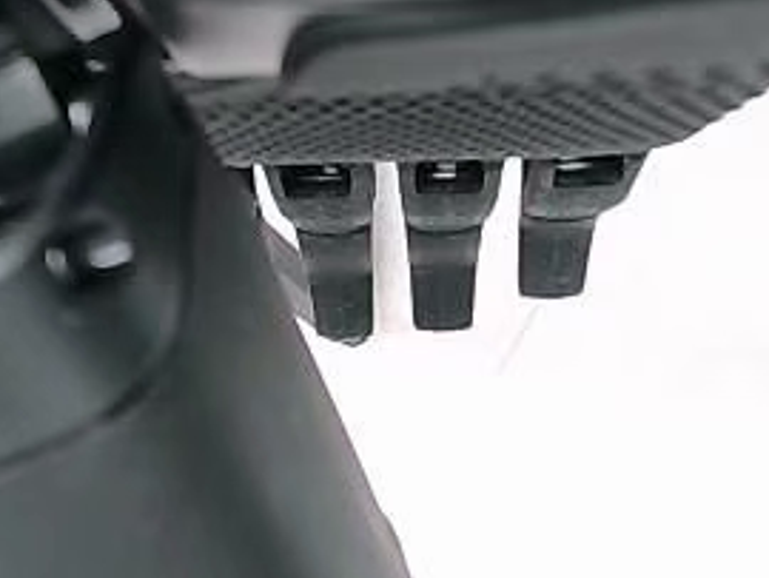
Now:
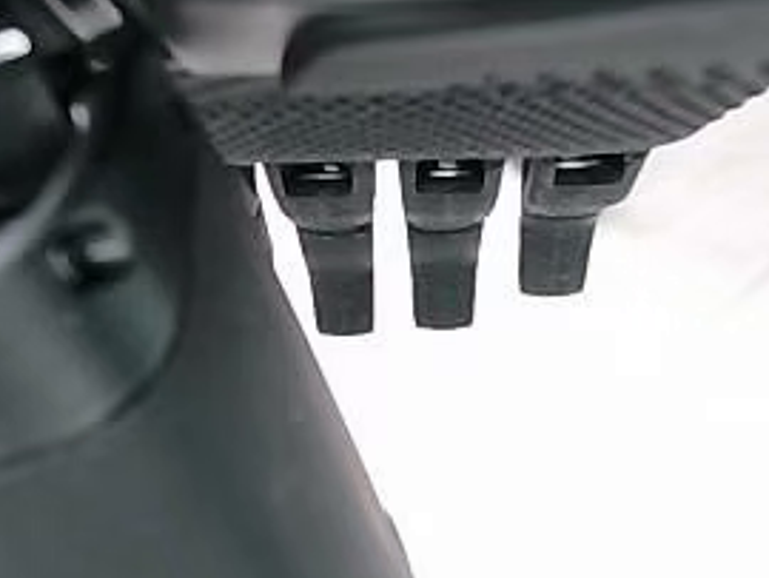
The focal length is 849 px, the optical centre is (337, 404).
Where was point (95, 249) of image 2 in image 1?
on the gripper
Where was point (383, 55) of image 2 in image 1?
on the gripper
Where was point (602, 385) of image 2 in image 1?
[392, 477]
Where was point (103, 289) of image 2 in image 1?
on the gripper
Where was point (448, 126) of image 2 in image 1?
on the gripper
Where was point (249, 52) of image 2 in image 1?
on the gripper
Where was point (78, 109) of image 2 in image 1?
on the gripper
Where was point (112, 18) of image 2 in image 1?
on the gripper
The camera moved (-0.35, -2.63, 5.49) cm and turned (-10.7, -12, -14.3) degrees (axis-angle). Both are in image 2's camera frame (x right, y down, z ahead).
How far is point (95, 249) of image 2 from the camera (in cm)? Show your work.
Same point in image 1: it moves with the camera, so can't triangulate
Depth by eye ≈ 5.2 cm
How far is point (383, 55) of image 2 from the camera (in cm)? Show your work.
Same point in image 1: it moves with the camera, so can't triangulate
Depth by eye ≈ 6.0 cm
